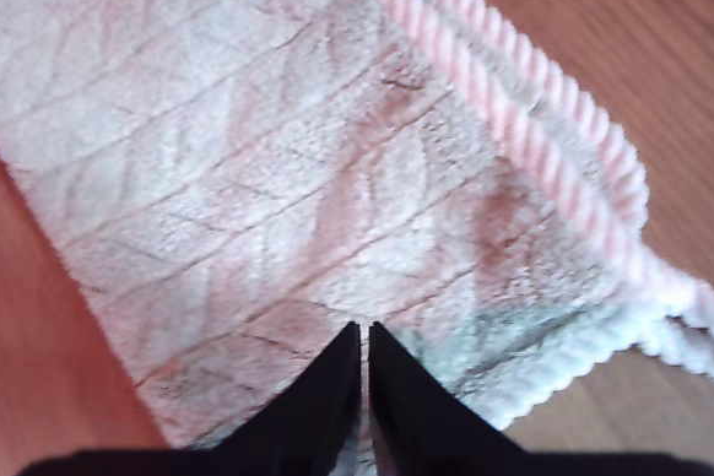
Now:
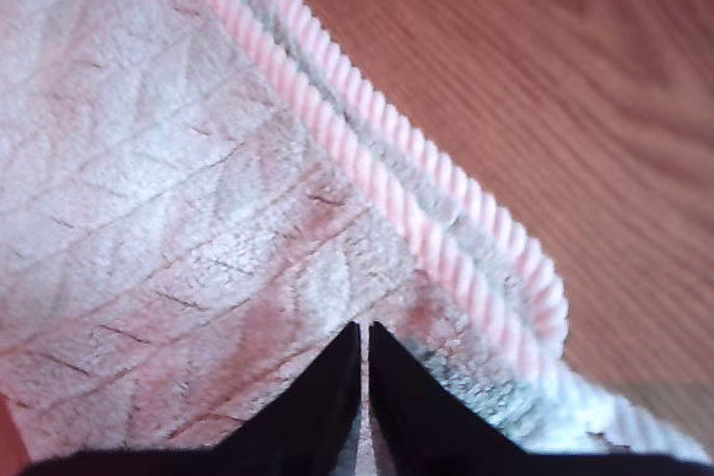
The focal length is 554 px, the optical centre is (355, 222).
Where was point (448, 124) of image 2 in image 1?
[523, 4]
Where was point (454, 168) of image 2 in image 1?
[533, 50]
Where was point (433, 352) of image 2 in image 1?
[515, 239]
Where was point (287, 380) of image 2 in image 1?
[364, 264]
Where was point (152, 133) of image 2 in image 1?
[213, 11]
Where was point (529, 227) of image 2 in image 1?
[610, 113]
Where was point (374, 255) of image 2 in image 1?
[455, 142]
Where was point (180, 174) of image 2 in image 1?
[244, 57]
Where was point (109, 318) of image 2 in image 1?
[180, 206]
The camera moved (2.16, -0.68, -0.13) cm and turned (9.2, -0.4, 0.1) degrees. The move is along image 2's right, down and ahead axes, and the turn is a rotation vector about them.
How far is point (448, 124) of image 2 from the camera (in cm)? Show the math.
In image 1: (523, 4)
Lens distortion: small
Corrected for the turn = (523, 4) rotated by (-9.2, 0.4, -0.1) degrees = (519, 101)
Parallax in x = 519 - 448 = 71 px
Pixels from centre = 519 - 355 = 164 px
Depth = (focal length · move right - pixels from centre · move ahead) / parallax = (554 · 2.16 - 164 · (-0.13)) / 71 = (1196.64 - (-21.32)) / 71 = 1217.96 / 71 = 17.2 cm
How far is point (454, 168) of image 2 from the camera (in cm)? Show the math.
In image 1: (533, 50)
Lens distortion: small
Corrected for the turn = (533, 50) rotated by (-9.2, 0.4, -0.1) degrees = (531, 143)
Parallax in x = 531 - 454 = 77 px
Pixels from centre = 531 - 355 = 176 px
Depth = (focal length · move right - pixels from centre · move ahead) / parallax = (554 · 2.16 - 176 · (-0.13)) / 77 = (1196.64 - (-22.88)) / 77 = 1219.52 / 77 = 15.8 cm
